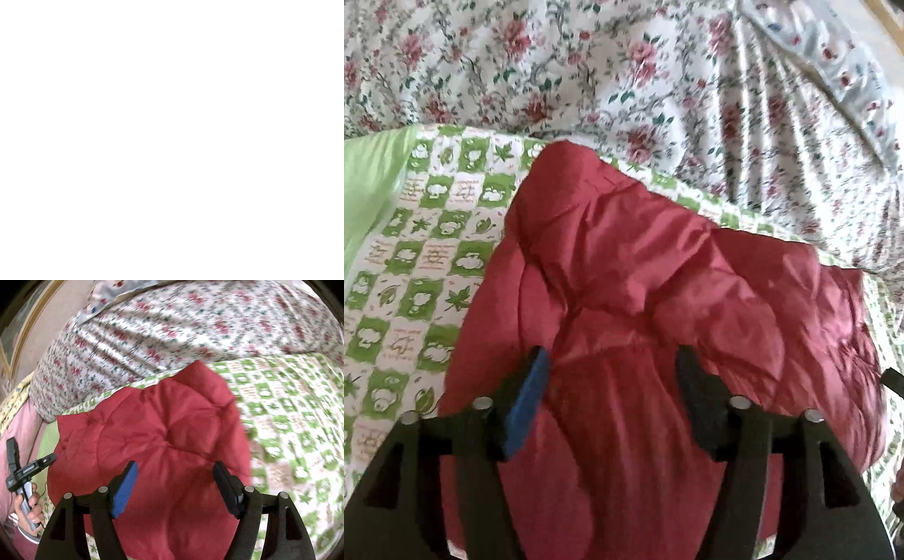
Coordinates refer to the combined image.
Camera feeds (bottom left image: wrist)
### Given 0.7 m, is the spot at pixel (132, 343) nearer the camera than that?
Yes

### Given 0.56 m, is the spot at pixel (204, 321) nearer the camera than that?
Yes

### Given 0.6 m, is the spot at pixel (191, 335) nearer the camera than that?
Yes

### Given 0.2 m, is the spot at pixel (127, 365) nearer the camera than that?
No

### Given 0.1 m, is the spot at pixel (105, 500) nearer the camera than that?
Yes

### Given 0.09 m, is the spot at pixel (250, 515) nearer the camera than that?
Yes

